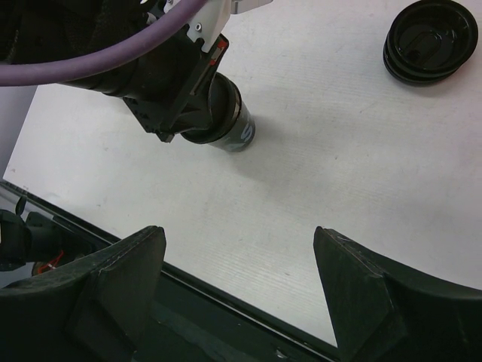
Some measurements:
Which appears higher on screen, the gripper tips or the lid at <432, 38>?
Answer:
the lid at <432, 38>
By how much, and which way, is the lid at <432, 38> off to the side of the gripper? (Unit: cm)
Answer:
right 22.5cm
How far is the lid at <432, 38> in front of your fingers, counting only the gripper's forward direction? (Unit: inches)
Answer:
about 10.2in
